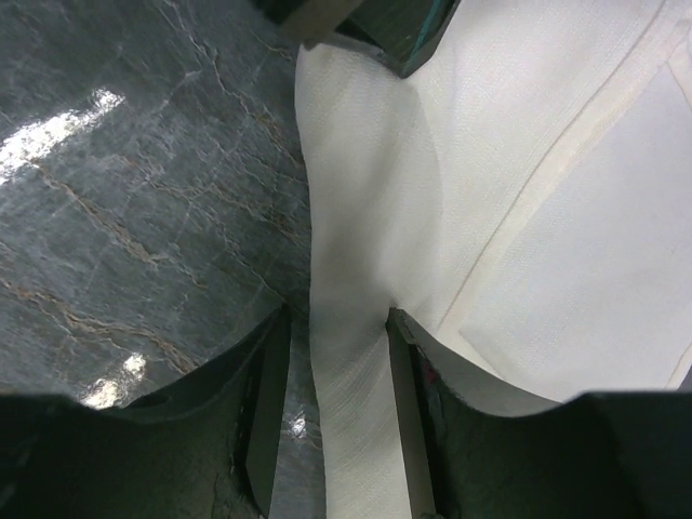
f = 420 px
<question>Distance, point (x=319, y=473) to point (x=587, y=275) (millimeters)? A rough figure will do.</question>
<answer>Close to 150 mm.</answer>
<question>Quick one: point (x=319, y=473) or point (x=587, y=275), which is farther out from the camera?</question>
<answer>Point (x=587, y=275) lies farther out.</answer>
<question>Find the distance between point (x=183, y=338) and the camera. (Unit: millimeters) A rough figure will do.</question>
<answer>Around 143 mm.</answer>
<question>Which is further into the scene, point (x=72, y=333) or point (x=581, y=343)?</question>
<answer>Point (x=581, y=343), it's more distant.</answer>
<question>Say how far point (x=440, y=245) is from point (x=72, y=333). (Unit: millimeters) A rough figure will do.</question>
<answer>That's roughly 130 mm.</answer>
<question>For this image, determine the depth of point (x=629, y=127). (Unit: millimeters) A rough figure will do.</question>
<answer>190 mm.</answer>
